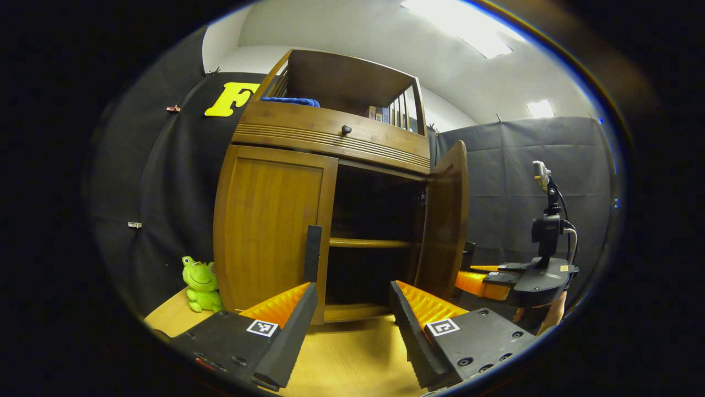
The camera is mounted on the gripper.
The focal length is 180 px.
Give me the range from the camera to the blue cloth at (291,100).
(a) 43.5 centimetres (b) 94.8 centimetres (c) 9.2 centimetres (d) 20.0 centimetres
(a)
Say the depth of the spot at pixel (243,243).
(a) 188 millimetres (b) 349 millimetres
(b)
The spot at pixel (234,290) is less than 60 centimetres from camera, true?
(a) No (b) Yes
(b)
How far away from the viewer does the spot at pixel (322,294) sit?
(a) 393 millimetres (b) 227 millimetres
(a)
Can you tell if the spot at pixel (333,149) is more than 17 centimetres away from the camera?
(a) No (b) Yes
(b)
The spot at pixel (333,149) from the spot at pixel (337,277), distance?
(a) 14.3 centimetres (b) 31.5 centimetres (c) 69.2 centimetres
(c)
